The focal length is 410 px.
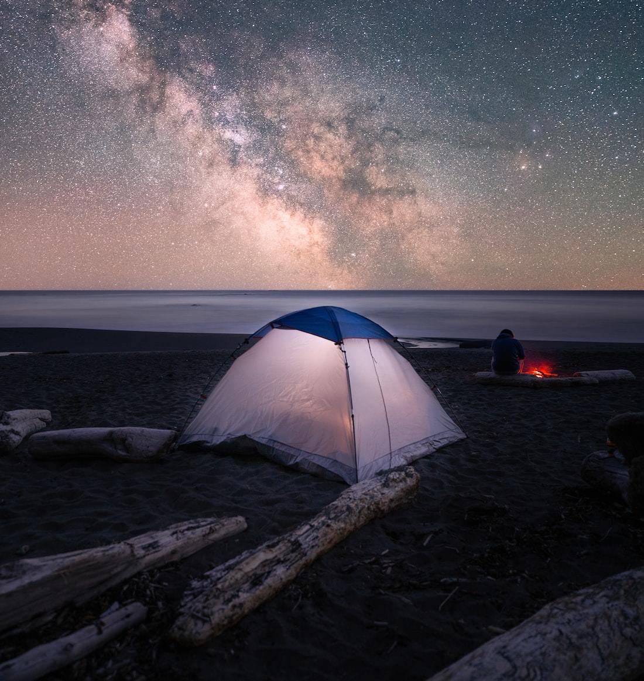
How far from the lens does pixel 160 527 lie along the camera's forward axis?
4348 millimetres

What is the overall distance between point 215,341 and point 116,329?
40.2 ft

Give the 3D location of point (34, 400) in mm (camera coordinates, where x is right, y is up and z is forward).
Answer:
(-6763, -1410, 9523)

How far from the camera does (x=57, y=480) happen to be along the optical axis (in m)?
5.39

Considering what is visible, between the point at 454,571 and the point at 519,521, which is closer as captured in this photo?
the point at 454,571

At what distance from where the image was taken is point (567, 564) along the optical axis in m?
3.79

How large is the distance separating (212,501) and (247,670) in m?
2.41

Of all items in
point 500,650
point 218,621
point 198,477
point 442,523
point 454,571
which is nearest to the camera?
point 500,650

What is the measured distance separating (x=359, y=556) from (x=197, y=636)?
1.66m

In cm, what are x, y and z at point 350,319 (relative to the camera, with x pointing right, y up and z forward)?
(46, 34, 653)

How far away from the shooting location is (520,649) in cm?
236

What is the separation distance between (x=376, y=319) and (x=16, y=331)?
1355 inches

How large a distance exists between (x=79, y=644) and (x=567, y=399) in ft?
33.6

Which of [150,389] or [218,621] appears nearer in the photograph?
[218,621]

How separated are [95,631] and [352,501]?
244 cm

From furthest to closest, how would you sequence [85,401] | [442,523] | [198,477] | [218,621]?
[85,401] > [198,477] > [442,523] > [218,621]

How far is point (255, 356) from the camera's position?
6.77 m

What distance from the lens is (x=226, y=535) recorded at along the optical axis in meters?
4.11

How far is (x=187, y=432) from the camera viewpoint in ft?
21.7

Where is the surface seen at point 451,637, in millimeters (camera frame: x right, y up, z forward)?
(953, -2178, 2977)

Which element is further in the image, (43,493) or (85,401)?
(85,401)

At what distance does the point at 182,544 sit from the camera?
12.2ft

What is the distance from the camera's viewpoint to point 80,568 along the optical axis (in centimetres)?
304
